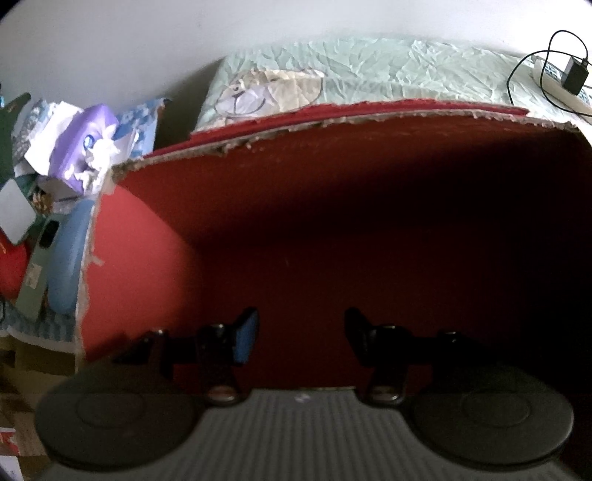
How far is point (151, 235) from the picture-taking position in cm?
15.4

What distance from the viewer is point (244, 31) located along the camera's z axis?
36.5cm

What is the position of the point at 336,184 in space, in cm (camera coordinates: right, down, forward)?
(1.8, -3.6, 15.6)

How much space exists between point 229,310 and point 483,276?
0.699 ft

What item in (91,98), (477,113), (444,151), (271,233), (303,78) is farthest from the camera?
(91,98)

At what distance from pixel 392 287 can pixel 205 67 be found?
0.503 m

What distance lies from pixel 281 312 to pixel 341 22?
1.545ft

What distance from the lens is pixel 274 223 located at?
0.192m

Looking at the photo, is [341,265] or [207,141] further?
[341,265]

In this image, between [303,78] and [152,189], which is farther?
[303,78]

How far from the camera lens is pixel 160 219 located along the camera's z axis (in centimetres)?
16.6

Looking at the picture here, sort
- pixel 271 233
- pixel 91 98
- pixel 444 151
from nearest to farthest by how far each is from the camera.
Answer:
pixel 444 151 < pixel 271 233 < pixel 91 98

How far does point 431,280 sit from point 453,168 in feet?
0.309

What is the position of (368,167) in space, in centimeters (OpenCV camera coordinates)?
(3.4, -4.3, 14.3)

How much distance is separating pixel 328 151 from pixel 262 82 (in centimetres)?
28.8

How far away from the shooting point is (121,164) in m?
0.116

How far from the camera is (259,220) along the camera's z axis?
7.28 inches

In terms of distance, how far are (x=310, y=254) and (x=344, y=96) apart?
0.218 m

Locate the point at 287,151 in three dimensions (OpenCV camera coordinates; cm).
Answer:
(-0.8, -4.5, 12.6)

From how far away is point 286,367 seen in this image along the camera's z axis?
0.637 feet

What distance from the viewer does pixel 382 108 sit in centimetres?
11.2

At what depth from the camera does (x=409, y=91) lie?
0.302m

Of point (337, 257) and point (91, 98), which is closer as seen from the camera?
point (337, 257)
